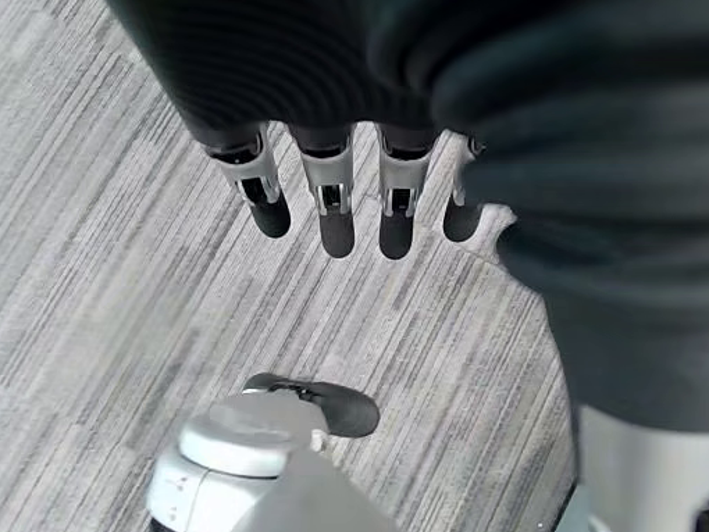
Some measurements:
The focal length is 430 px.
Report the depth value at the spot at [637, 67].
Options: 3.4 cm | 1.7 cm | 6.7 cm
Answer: 6.7 cm
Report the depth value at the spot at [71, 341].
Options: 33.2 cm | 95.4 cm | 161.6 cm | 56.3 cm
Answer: 56.3 cm
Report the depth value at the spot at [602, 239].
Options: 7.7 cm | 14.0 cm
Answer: 7.7 cm
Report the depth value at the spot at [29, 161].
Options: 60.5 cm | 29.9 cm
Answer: 60.5 cm
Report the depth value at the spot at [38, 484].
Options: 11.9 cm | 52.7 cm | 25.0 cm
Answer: 52.7 cm
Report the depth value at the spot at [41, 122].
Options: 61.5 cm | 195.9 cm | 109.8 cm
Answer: 61.5 cm
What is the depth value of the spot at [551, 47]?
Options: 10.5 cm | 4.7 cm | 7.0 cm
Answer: 7.0 cm
